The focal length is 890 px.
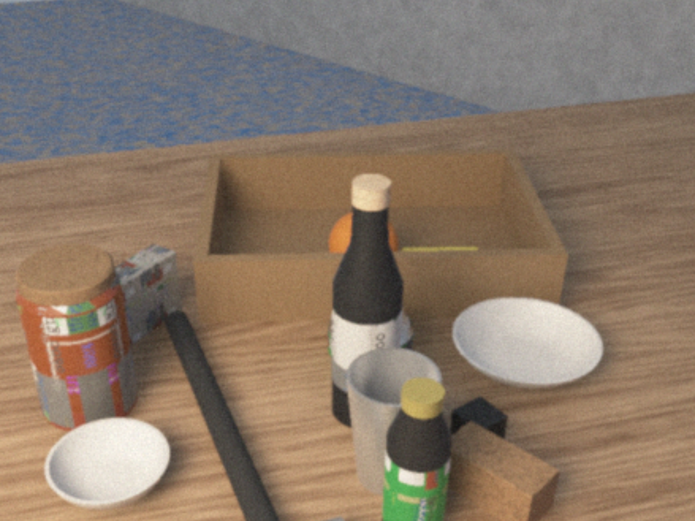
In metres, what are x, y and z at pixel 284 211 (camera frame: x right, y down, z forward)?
(-0.081, -0.063, 1.148)

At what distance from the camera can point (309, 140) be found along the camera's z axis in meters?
1.349

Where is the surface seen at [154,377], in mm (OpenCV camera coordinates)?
(-188, 114, 858)

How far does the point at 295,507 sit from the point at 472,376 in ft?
0.789

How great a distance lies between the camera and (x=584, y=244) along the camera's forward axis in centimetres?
109.1

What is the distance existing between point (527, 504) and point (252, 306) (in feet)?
1.219

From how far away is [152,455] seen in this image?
74.7 centimetres

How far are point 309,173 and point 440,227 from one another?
177 mm

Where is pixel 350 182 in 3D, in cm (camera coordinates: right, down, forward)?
(0.4, -9.8, 113.9)

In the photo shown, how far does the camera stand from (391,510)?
66.9 cm

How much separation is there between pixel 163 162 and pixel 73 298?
59.1 cm

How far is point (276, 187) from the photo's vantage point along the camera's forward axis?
3.728ft

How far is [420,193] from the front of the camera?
115.4 centimetres

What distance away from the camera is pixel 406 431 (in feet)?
2.069

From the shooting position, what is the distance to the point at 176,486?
2.407 ft

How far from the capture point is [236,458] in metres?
0.728

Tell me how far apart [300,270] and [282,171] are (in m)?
0.247
